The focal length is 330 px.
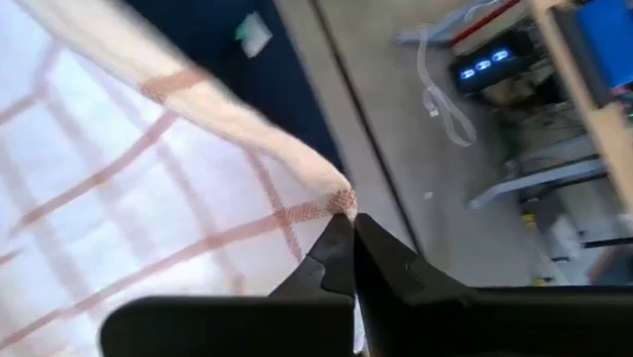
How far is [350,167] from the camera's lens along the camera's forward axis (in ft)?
5.34

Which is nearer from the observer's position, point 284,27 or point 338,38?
point 284,27

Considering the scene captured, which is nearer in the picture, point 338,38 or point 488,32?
point 338,38

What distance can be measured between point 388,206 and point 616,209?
2866 millimetres

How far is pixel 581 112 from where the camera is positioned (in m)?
1.56

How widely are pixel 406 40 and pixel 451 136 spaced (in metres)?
0.72

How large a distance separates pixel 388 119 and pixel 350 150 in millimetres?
405

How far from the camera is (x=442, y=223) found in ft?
6.32

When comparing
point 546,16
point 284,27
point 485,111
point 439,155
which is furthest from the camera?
point 485,111

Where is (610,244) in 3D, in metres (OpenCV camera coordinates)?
(2.485, 0.561, 2.730)

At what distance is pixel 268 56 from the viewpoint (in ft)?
1.34

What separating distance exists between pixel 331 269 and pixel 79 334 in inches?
12.55

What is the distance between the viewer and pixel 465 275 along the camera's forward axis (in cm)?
192.3

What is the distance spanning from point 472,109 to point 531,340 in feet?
9.37

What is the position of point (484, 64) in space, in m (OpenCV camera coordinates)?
(1.204, -0.812, 2.323)

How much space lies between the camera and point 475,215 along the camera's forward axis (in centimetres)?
215.8

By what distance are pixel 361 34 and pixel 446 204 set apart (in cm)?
115.8

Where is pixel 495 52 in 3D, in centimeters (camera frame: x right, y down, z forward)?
(124.8, -87.4, 225.8)

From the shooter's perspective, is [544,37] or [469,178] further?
[469,178]

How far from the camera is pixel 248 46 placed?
426mm

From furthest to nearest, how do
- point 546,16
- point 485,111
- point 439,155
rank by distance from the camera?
point 485,111 → point 439,155 → point 546,16

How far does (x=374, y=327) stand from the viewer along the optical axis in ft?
0.25

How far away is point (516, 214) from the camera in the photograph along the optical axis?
8.210ft
